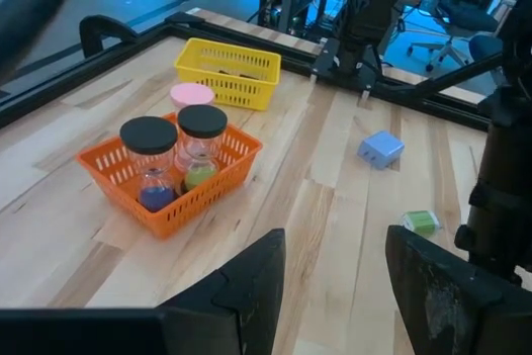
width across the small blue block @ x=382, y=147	5.2 cm
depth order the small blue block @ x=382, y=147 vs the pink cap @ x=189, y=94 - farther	The small blue block
